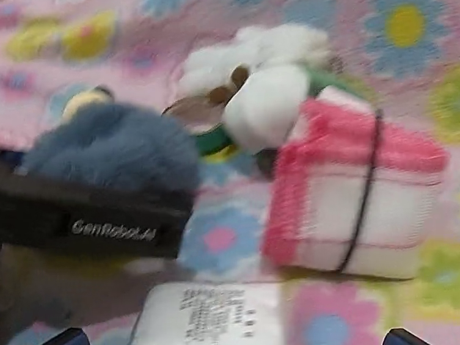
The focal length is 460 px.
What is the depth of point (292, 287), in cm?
21.4
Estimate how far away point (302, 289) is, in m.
0.21
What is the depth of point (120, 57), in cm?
35.5
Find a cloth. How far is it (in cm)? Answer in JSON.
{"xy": [321, 178], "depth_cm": 18.7}
